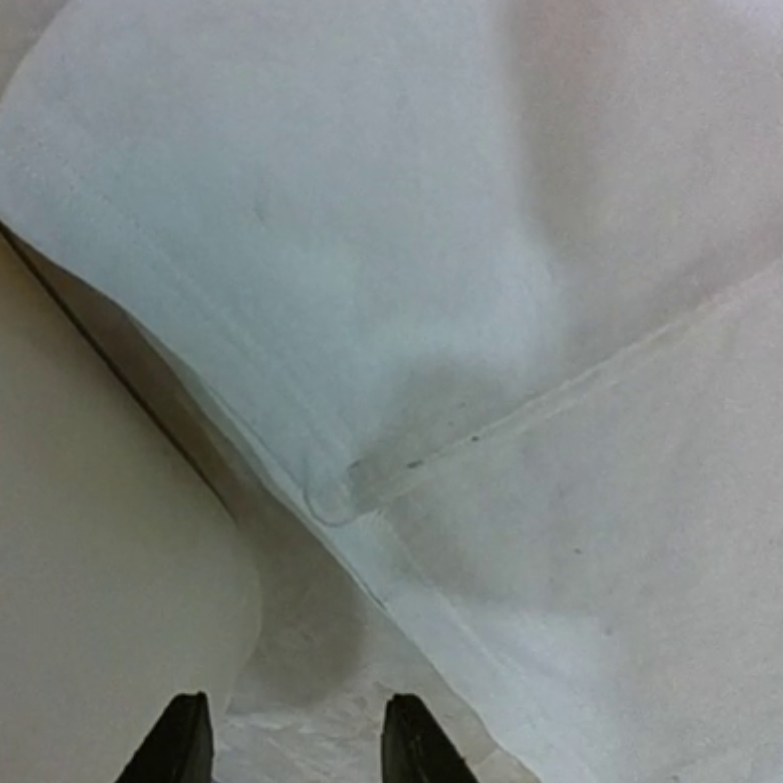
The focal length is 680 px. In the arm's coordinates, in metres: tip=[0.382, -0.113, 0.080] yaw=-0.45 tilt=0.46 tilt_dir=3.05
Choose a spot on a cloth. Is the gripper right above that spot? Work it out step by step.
Cloth: pixel (519, 218)
Going straight down, the gripper lands at: (441, 437)
Error right in the picture ≈ 0.008 m
Error up in the picture ≈ 0.054 m
Picture right, in the arm's axes = (cos(yaw), sin(yaw)) = (cos(-0.45), sin(-0.45)) = (0.900, -0.435)
Picture up, in the arm's axes = (-sin(yaw), cos(yaw)) = (0.435, 0.900)
Move = error right × picture right + error up × picture up = 0.008 × (0.900, -0.435) + 0.054 × (0.435, 0.900) = (0.031, 0.045) m
New position = tip + move = (0.382, -0.113) + (0.031, 0.045) = (0.413, -0.068) m
Distance to move = √(0.031² + 0.045²) = 0.055 m
Lined up (within 0.02 m)? 0.055 ≥ 0.02, so no
